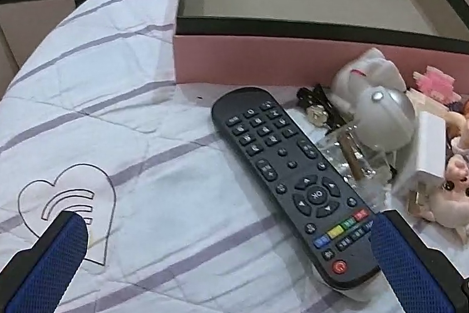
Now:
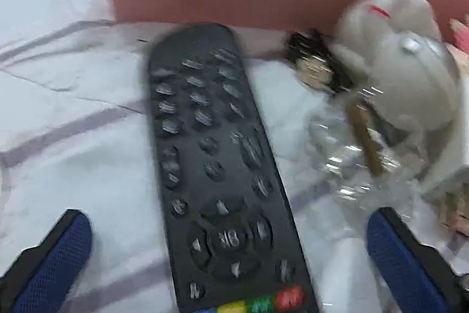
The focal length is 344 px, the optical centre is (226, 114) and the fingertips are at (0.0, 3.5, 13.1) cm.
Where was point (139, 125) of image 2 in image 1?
[206, 154]
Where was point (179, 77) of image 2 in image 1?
[246, 120]
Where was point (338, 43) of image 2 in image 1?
[333, 93]
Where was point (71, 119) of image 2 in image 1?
[159, 152]
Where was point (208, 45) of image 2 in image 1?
[257, 100]
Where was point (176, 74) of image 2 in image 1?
[244, 119]
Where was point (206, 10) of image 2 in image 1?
[242, 74]
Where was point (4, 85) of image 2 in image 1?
[101, 128]
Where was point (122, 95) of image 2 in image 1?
[192, 135]
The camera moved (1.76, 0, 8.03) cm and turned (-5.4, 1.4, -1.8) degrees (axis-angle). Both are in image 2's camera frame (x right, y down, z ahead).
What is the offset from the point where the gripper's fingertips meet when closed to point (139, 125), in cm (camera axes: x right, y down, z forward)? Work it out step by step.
Match in image 1: (206, 154)
Lens distortion: small
With the camera's turn undone = (206, 154) rotated by (5.4, -1.4, 1.8) degrees = (197, 121)
Parallax in x = 197 - 139 = 58 px
Pixels from centre = 197 - 226 = -29 px
Depth = (focal length * move right - pixels from centre * move ahead) / parallax = (344 * 1.76 - (-29) * 8.03) / 58 = (605.44 - (-232.87)) / 58 = 838.31 / 58 = 14.5 cm
Right of the camera = (x - centre x) * depth / focal length = (139 - 226) * 14.5 / 344 = -3.7 cm
Down from the camera = (y - centre y) * depth / focal length = (125 - 114) * 14.5 / 344 = 0.5 cm
Offset = (right, down, depth) - fingertips = (-3.7, 0.5, 14.5) - (0.0, 3.5, 13.1) = (-3.7, -3.0, 1.4) cm
Would the fingertips close on that exact spot? no
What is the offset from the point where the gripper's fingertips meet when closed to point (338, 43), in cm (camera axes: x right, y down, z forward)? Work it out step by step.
Match in image 1: (333, 93)
Lens distortion: too large to triangulate
Depth: about 16.1 cm
Right of the camera: about 5.6 cm
Down from the camera: about -3.5 cm
Offset = (right, down, depth) - fingertips = (5.6, -3.5, 16.1) - (0.0, 3.5, 13.1) = (5.6, -7.0, 3.0) cm
Would the fingertips close on that exact spot? no
